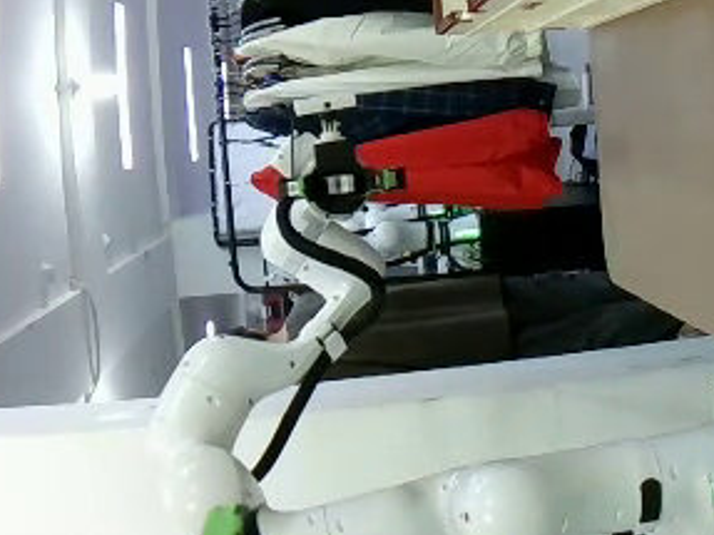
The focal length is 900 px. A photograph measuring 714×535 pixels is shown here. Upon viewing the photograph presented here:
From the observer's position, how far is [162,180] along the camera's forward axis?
6.14 meters

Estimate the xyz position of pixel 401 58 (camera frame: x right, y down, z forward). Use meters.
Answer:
(0.092, -0.463, 1.959)

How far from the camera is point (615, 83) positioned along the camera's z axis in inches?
40.72

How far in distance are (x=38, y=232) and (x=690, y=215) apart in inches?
143.01

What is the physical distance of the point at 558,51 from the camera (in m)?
2.13

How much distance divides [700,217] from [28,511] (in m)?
1.80

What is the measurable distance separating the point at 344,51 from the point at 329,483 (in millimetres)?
985

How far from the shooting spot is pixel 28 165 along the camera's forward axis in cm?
388.3

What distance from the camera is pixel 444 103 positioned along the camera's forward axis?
6.801ft

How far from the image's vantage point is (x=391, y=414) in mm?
2052

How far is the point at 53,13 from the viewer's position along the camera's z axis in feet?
13.77

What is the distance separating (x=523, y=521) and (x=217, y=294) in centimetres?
556.7

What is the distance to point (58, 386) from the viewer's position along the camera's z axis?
412.1 cm

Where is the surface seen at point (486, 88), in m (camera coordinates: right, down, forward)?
(0.298, -0.420, 2.060)

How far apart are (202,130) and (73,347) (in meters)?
2.44

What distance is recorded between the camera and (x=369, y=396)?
6.882ft

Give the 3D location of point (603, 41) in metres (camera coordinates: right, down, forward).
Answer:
(0.302, -0.283, 1.063)
